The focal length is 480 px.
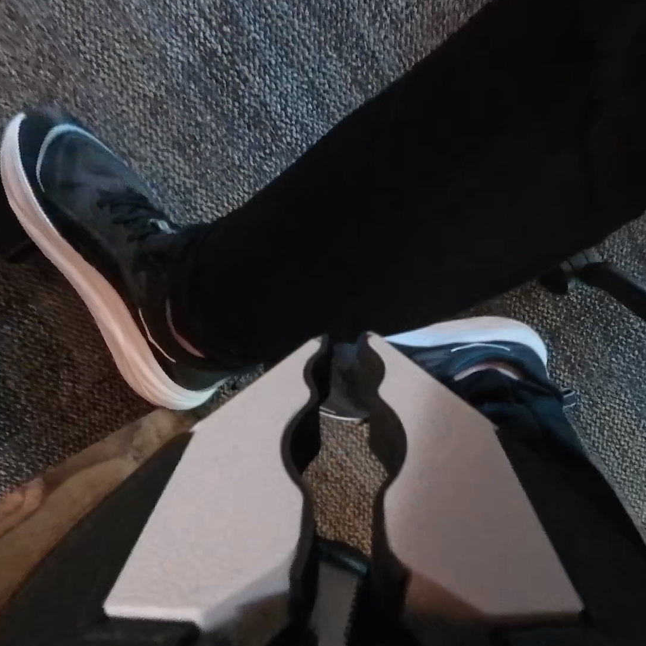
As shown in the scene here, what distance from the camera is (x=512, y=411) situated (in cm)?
39.6

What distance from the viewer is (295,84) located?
23.21 inches

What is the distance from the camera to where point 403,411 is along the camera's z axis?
0.320 feet

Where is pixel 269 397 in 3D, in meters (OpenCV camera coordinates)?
(-0.012, 0.017, 0.104)

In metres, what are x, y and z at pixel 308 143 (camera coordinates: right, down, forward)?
(-0.015, -0.203, 0.590)

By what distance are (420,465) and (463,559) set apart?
0.80 inches

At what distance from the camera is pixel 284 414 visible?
3.86 inches

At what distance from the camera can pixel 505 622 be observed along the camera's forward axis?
0.184 feet

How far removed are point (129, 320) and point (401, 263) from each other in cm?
29.1

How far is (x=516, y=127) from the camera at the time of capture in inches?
8.93

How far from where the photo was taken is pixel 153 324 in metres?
0.43

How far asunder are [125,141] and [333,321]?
41.1 cm

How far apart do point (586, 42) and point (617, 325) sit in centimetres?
48.5

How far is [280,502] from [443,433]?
0.114 feet

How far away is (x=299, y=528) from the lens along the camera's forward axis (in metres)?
0.07

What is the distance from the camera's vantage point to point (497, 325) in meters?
0.48

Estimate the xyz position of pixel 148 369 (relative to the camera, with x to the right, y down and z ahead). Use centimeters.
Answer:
(-16.7, 4.7, 46.6)

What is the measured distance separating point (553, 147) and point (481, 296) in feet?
0.28
